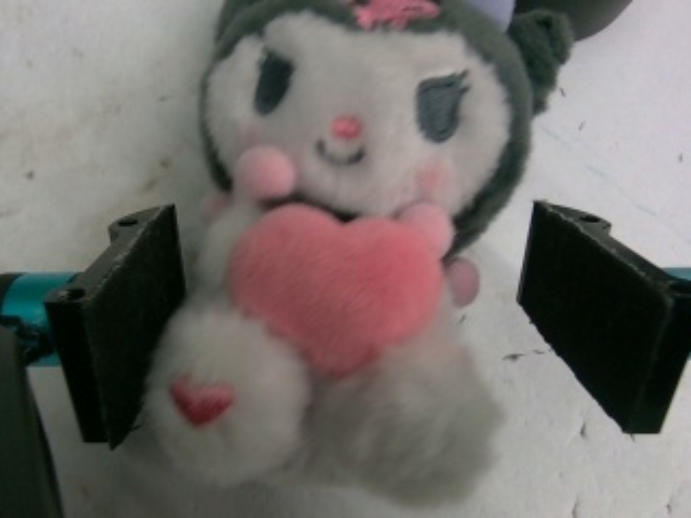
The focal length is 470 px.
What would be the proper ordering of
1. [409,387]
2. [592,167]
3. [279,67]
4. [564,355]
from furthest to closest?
[592,167], [564,355], [279,67], [409,387]

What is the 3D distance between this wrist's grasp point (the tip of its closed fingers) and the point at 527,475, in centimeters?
6.3

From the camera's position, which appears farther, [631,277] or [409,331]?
[631,277]

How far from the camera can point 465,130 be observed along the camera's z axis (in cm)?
7.7

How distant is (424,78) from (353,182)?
20 mm

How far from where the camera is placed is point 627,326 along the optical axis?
85 millimetres

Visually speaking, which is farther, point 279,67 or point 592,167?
point 592,167

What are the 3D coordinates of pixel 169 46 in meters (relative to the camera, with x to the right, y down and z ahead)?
(-0.049, -0.059, 0.127)

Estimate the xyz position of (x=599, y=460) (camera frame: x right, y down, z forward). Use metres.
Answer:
(0.064, 0.051, 0.123)

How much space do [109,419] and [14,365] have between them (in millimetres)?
17

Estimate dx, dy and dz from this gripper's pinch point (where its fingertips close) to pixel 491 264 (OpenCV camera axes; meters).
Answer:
(0.039, -0.005, 0.021)

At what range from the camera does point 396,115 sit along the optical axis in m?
0.075

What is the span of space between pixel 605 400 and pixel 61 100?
0.139 metres

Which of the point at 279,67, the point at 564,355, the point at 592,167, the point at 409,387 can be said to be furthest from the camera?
the point at 592,167

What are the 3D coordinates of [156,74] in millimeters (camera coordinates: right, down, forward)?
(-51, -50, 123)

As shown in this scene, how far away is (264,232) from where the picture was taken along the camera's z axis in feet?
0.209

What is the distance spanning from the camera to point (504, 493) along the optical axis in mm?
113

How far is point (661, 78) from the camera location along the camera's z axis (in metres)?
0.186

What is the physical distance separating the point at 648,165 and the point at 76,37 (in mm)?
183

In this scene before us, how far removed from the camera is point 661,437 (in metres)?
0.131

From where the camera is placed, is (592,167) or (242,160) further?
(592,167)

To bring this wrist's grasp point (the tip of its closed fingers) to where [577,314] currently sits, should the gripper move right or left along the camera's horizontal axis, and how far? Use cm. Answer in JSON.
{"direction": "right", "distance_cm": 4.5}

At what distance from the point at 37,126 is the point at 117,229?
5.1 cm

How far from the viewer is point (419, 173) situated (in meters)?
0.076

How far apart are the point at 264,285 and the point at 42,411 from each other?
0.207 ft

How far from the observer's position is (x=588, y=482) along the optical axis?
0.120 meters

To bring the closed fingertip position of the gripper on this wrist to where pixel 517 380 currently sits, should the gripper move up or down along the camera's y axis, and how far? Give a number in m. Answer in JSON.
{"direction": "down", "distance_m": 0.025}
